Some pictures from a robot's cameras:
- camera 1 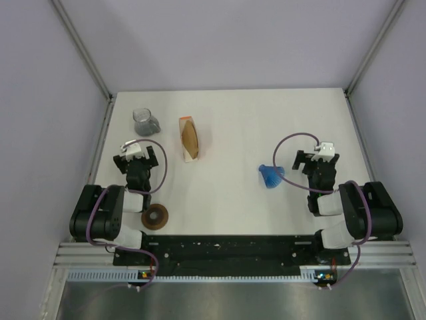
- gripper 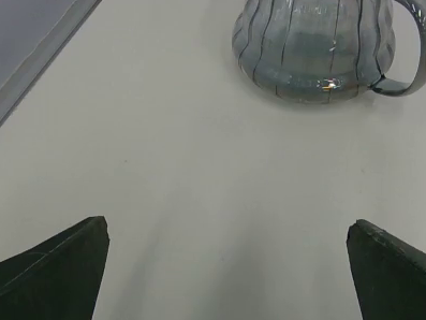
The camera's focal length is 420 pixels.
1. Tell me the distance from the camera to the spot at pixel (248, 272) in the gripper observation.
~0.219 meters
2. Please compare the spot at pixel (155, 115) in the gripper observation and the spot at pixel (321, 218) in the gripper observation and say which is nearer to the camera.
the spot at pixel (321, 218) in the gripper observation
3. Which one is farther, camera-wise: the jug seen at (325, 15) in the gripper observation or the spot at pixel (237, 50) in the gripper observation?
the spot at pixel (237, 50) in the gripper observation
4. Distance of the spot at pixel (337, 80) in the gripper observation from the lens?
~0.254 meters
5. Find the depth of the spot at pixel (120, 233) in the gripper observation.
~0.236 meters
